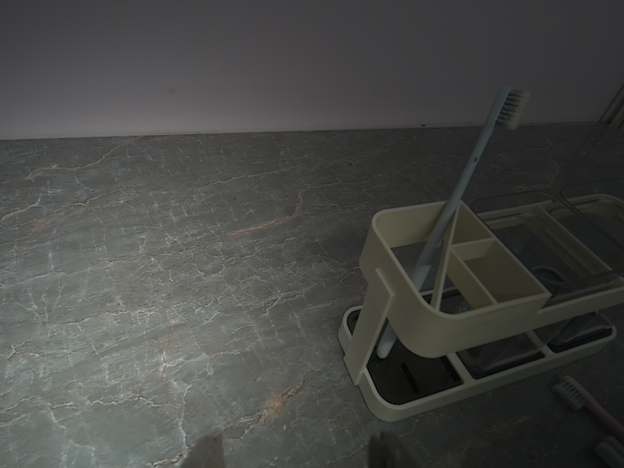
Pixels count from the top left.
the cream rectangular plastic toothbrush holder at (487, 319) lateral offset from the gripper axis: 10.0 cm right.
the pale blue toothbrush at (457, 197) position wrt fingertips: 10.7 cm right, 1.4 cm up and 15.7 cm forward.
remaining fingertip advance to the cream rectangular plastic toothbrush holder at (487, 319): 8.6 cm.
